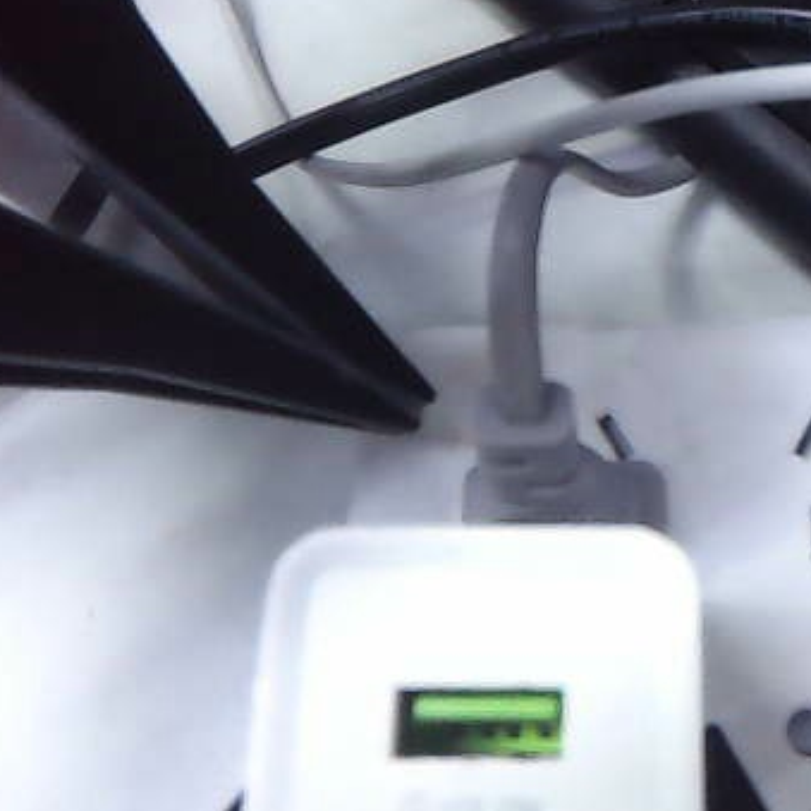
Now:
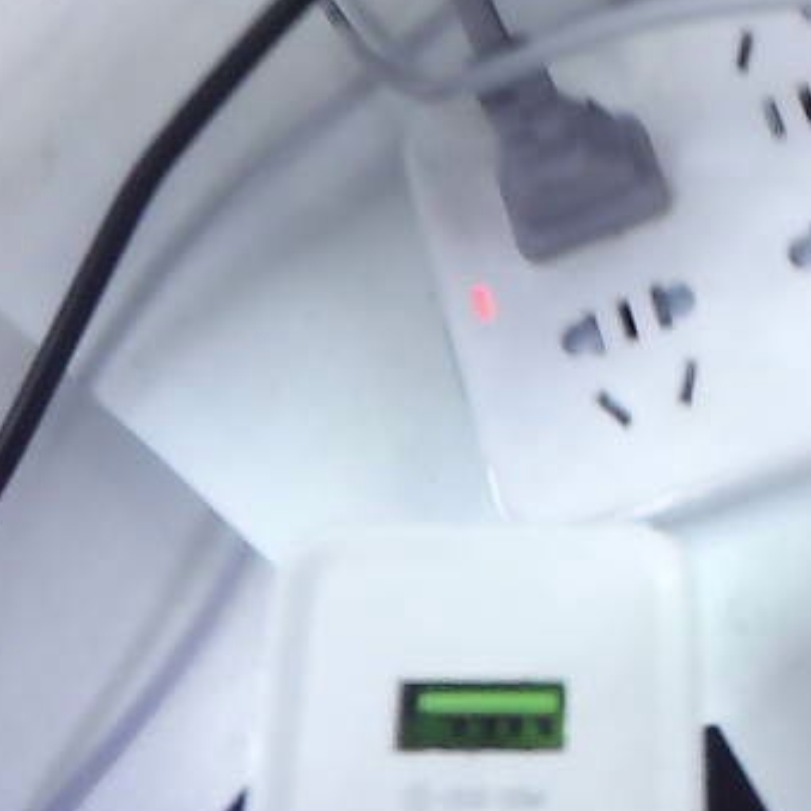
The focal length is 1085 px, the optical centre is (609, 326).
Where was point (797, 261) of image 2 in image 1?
[796, 733]
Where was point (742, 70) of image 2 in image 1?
[801, 454]
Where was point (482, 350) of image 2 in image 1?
hidden
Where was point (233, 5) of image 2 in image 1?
[242, 120]
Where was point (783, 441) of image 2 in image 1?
out of view
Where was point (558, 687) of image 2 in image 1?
moved
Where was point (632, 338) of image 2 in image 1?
hidden
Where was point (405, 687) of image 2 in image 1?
moved
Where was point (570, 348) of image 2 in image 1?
hidden
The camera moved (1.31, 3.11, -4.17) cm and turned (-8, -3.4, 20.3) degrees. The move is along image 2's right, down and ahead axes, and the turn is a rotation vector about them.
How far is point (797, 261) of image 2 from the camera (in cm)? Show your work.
Same point in image 1: (796, 733)
Lens distortion: small
With the camera's turn undone = (796, 733) rotated by (8, 3.4, -20.3) degrees = (955, 478)
Disparity in y = 478 - 261 = 217 px
Pixels from centre = 478 - 326 = 152 px
Depth = (focal length · move down - pixels from centre · move ahead) / disparity = (1085 · 3.11 - 152 · (-4.17)) / 217 = (3374.35 - (-633.84)) / 217 = 4008.19 / 217 = 18.5 cm
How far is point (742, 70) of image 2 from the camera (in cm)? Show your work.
Same point in image 1: (801, 454)
Lens distortion: small
With the camera's turn undone = (801, 454) rotated by (8, 3.4, -20.3) degrees = (873, 219)
Disparity in y = 219 - 70 = 149 px
Pixels from centre = 219 - 326 = -107 px
Depth = (focal length · move down - pixels from centre · move ahead) / disparity = (1085 · 3.11 - (-107) · (-4.17)) / 149 = (3374.35 - 446.19) / 149 = 2928.16 / 149 = 19.7 cm
